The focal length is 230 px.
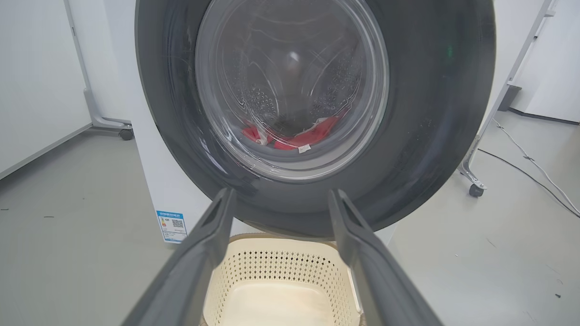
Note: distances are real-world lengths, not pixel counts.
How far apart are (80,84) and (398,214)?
1.331 metres

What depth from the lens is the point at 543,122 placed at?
8.325ft

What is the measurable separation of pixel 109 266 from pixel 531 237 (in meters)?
1.390

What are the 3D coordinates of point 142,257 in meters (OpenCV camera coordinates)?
(-0.390, 0.250, 0.591)

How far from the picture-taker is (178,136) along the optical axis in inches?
16.68

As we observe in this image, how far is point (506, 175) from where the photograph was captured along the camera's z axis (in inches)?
49.91

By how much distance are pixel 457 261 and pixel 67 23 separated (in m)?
1.653

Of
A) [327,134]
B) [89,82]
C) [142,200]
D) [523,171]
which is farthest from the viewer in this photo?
[523,171]

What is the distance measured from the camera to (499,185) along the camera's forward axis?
1154mm

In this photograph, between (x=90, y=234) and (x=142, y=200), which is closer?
(x=90, y=234)

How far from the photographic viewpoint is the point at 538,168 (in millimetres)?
1392

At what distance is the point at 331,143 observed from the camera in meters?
0.454

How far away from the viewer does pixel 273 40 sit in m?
0.411

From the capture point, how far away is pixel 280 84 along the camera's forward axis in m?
0.453

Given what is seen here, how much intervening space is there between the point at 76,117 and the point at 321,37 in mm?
1167

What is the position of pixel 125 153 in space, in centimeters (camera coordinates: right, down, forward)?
(-74.0, -4.3, 102.1)

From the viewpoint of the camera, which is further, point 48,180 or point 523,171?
point 523,171

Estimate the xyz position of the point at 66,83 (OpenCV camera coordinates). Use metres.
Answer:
(-0.926, -0.331, 0.917)

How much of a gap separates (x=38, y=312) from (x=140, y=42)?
592mm

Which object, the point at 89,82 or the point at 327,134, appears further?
the point at 89,82

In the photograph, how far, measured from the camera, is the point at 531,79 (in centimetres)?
256.7

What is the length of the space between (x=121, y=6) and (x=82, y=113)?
0.963 m

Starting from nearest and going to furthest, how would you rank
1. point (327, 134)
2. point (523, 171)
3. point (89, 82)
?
point (327, 134), point (89, 82), point (523, 171)
